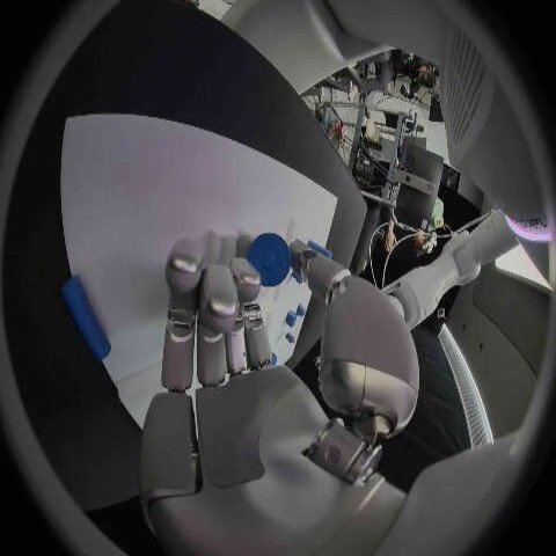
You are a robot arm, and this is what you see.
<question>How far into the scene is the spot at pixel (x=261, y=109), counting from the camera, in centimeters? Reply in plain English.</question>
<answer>From the viewpoint of this photo, the spot at pixel (x=261, y=109) is 11.5 cm away.</answer>
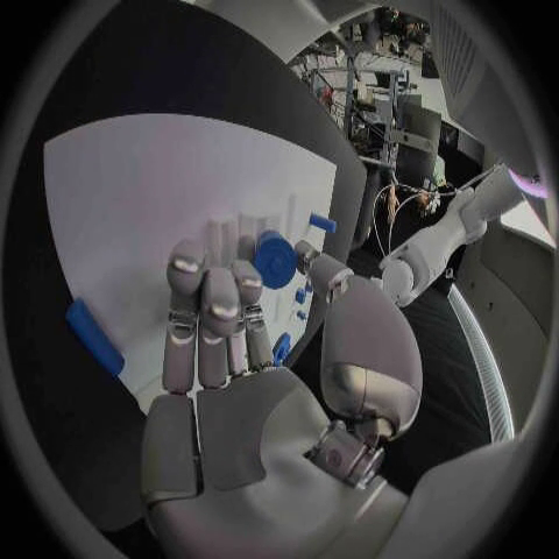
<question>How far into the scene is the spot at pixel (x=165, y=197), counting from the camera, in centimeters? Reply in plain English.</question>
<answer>From the viewpoint of this photo, the spot at pixel (x=165, y=197) is 8.7 cm away.</answer>
